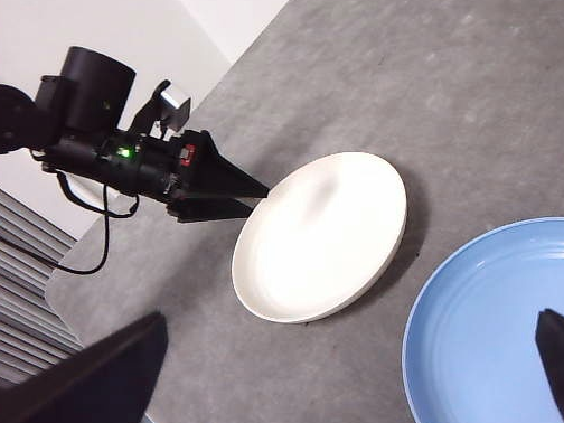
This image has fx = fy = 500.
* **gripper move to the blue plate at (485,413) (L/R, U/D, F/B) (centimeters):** 9.0 right, then 18.4 down, then 16.6 forward
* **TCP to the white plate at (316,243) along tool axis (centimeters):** 36.1
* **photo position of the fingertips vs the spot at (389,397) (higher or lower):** higher
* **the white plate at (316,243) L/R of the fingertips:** left
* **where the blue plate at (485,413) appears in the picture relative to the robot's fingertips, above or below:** below
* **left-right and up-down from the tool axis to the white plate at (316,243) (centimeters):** 3.6 left, then 15.0 down
